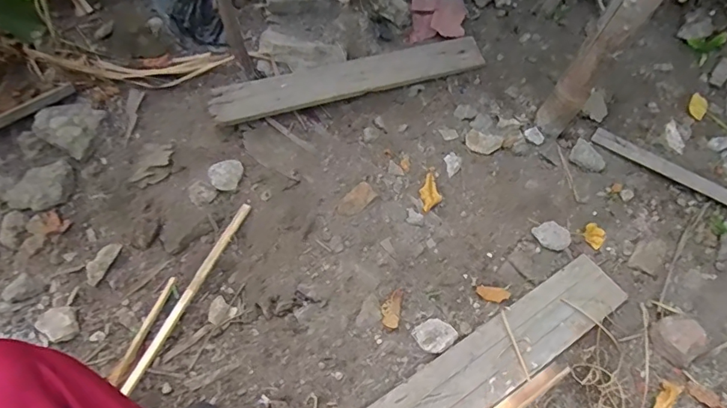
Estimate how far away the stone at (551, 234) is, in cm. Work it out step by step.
Endpoints: (531, 234), (570, 234)
True span: about 7.4 cm
Span in pixels = 570 - 531 = 39 px
Focal length: about 470 px
Depth = focal length * true span / span in pixels = 470 * 7.4 / 39 = 89.2 cm
